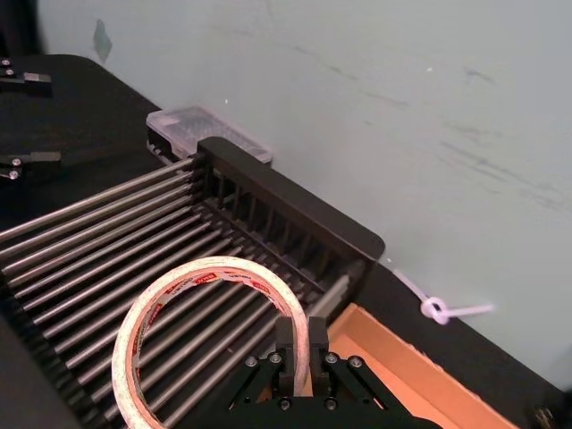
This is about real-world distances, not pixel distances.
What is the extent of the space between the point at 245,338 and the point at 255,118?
0.279 meters

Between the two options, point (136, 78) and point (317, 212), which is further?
point (136, 78)

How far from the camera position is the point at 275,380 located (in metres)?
0.147

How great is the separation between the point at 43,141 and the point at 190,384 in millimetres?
386

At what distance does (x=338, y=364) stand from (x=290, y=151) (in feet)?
1.056

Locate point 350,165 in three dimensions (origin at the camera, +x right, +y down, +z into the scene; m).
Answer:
(0.068, -0.059, 0.384)

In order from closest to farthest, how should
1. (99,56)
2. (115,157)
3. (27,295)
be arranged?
(27,295) → (115,157) → (99,56)

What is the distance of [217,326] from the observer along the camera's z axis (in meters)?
0.295

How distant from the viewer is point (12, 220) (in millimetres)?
348

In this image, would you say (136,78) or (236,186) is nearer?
(236,186)

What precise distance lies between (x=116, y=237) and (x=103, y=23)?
488 mm

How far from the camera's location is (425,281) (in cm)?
37.6

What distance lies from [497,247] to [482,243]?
0.041ft

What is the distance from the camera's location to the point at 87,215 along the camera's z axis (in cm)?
29.2

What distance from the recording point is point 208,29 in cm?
44.6

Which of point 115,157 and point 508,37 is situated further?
point 115,157

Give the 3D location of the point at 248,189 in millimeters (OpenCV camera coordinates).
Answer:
(-38, -30, 343)

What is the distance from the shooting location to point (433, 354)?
327 mm

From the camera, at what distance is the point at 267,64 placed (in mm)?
405

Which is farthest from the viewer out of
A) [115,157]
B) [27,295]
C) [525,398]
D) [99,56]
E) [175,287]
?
[99,56]

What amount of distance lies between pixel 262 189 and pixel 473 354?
25.6 centimetres

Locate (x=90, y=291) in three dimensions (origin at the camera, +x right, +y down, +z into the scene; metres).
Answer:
(-0.166, 0.061, 0.293)

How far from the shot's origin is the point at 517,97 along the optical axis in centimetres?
25.8
